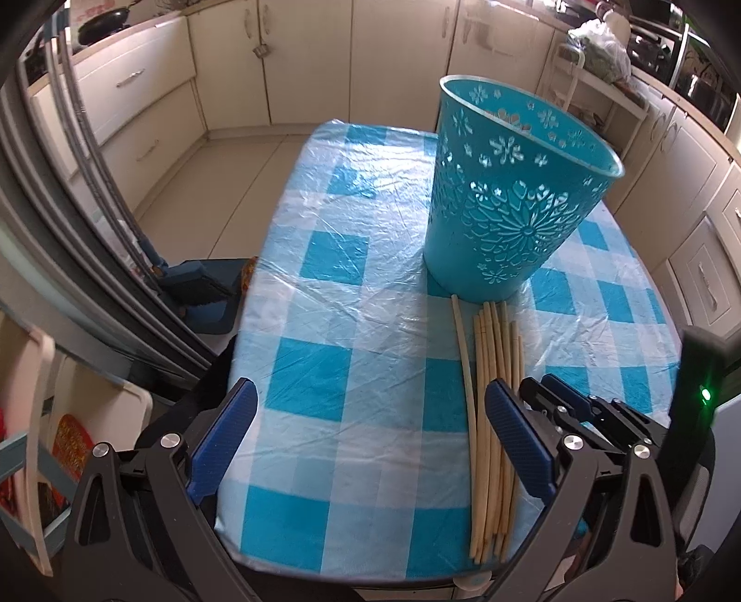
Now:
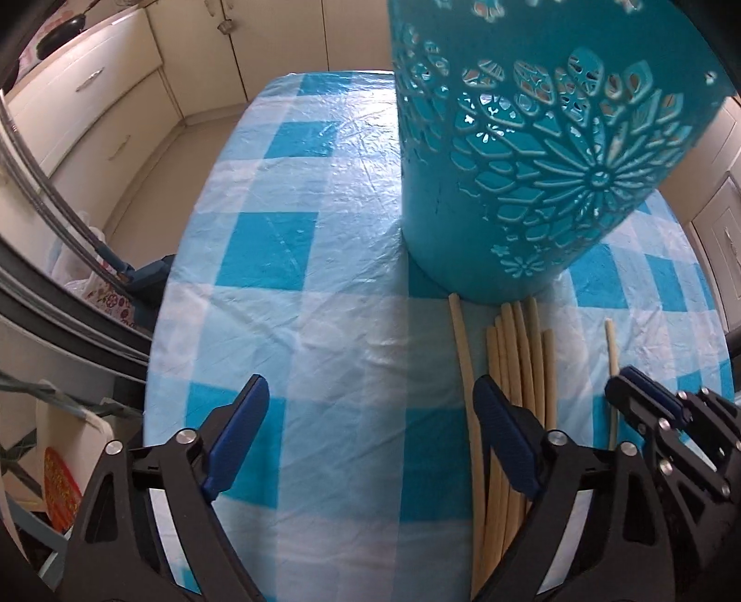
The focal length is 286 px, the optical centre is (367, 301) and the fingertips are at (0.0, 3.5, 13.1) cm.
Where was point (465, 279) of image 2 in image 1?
[461, 285]
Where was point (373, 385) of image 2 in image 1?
[406, 342]
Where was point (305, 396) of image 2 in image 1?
[365, 347]
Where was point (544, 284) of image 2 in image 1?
[511, 292]
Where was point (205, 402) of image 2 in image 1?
[293, 350]
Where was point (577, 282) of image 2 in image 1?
[537, 295]
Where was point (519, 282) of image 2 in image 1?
[493, 287]
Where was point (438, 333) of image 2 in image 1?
[444, 315]
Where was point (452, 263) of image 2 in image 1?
[455, 274]
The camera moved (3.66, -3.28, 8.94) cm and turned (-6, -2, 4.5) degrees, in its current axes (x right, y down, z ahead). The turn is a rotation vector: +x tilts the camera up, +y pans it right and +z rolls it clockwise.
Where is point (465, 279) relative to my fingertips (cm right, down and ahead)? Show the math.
Same point in image 1: (461, 285)
Lens distortion: small
With the camera's turn undone = (461, 285) rotated by (6, 2, -4.5) degrees = (471, 246)
Disparity in y = 246 − 279 = -33 px
Pixels from centre = 246 − 301 = -55 px
Depth = (focal length × move down − pixels from centre × move ahead) ÷ disparity = (286 × (-3.28) − (-55) × 8.94) ÷ (-33) = (-938.08 − (-491.7)) ÷ (-33) = -446.38 ÷ (-33) = 13.5 cm
Right of the camera ≈ 4.8 cm
Down from the camera ≈ -1.1 cm
Offset = (right, down, depth) − fingertips = (4.8, -1.1, 13.5) − (0.0, 3.5, 13.1) = (4.8, -4.6, 0.4) cm
Between the fingers? no
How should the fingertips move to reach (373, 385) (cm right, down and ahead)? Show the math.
Same point in image 1: (406, 342)
Lens distortion: small
With the camera's turn undone = (406, 342) rotated by (6, 2, -4.5) degrees = (418, 308)
Disparity in y = 308 − 385 = -77 px
Pixels from centre = 308 − 301 = 7 px
Depth = (focal length × move down − pixels from centre × move ahead) ÷ disparity = (286 × (-3.28) − 7 × 8.94) ÷ (-77) = (-938.08 − 62.58) ÷ (-77) = -1000.66 ÷ (-77) = 13.0 cm
Right of the camera = (x − centre x) × depth ÷ focal length = (373 − 367) × 13.0 ÷ 286 = 0.3 cm
Down from the camera = (y − centre y) × depth ÷ focal length = (385 − 301) × 13.0 ÷ 286 = 3.8 cm
Offset = (right, down, depth) − fingertips = (0.3, 3.8, 13.0) − (0.0, 3.5, 13.1) = (0.3, 0.3, -0.1) cm
Between the fingers? yes
